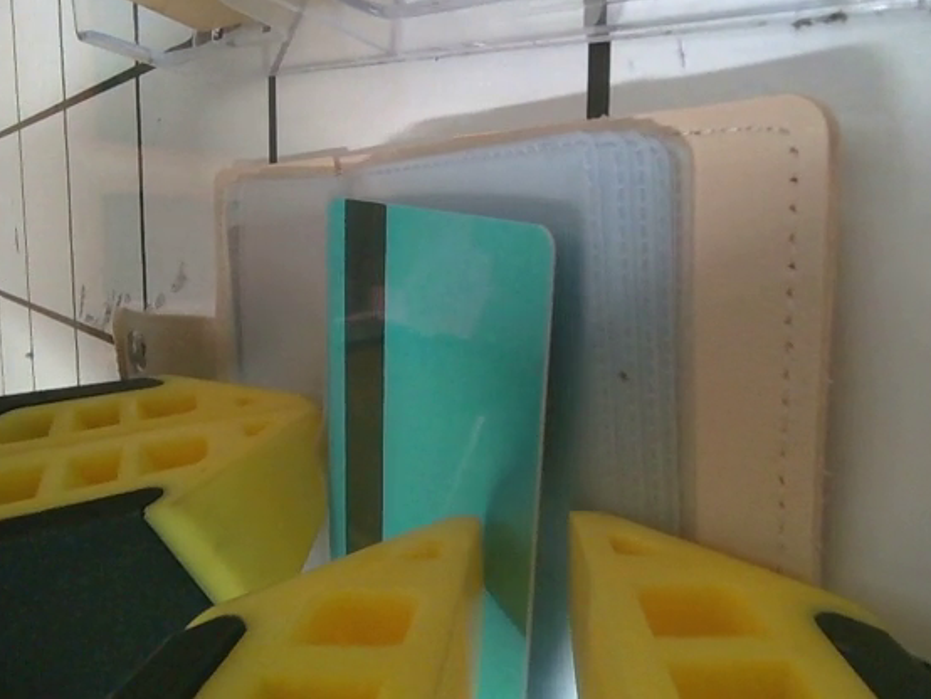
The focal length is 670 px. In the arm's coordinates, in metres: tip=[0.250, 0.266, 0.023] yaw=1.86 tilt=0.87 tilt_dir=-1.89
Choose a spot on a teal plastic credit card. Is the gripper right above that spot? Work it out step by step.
Teal plastic credit card: pixel (456, 380)
Going straight down, the gripper lands at: (526, 547)
Gap right in the picture ≈ -0.010 m
Gap up in the picture ≈ 0.023 m
Picture right, in the arm's axes = (cos(yaw), sin(yaw)) = (cos(1.86), sin(1.86)) = (-0.285, 0.958)
Picture up, in the arm's axes = (-sin(yaw), cos(yaw)) = (-0.958, -0.285)
Move = gap right × picture right + gap up × picture up = -0.010 × (-0.285, 0.958) + 0.023 × (-0.958, -0.285) = (-0.019, -0.016) m
Target = tip + move = (0.250, 0.266) + (-0.019, -0.016) = (0.231, 0.250) m
Length of the move = √((-0.019)² + (-0.016)²) = 0.025 m
Lined up (within 0.02 m)? 0.025 ≥ 0.02, so no
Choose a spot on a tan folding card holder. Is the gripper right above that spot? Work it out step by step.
Tan folding card holder: pixel (750, 313)
Going straight down, the gripper lands at: (526, 547)
Gap right in the picture ≈ 0.030 m
Gap up in the picture ≈ 0.033 m
Picture right, in the arm's axes = (cos(yaw), sin(yaw)) = (cos(1.86), sin(1.86)) = (-0.285, 0.958)
Picture up, in the arm's axes = (-sin(yaw), cos(yaw)) = (-0.958, -0.285)
Move = gap right × picture right + gap up × picture up = 0.030 × (-0.285, 0.958) + 0.033 × (-0.958, -0.285) = (-0.040, 0.019) m
Target = tip + move = (0.250, 0.266) + (-0.040, 0.019) = (0.210, 0.285) m
Length of the move = √((-0.040)² + 0.019²) = 0.044 m
Lined up (within 0.02 m)? 0.044 ≥ 0.02, so no
